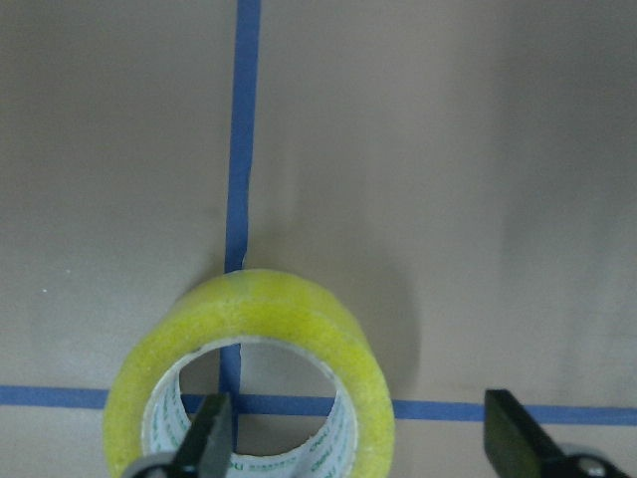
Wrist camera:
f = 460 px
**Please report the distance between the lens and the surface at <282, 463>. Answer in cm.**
22 cm

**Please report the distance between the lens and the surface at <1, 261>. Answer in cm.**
21 cm

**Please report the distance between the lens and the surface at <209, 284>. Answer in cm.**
20 cm

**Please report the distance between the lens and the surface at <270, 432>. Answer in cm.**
23 cm

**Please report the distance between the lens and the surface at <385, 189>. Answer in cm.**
21 cm

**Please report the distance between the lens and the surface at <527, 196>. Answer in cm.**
22 cm

